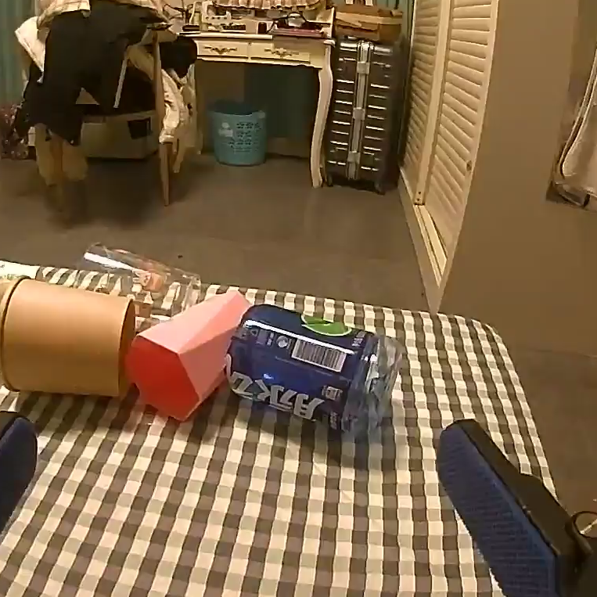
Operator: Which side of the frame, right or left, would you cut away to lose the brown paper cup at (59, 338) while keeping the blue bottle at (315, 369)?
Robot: left
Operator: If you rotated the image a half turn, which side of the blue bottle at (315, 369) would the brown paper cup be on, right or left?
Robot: right
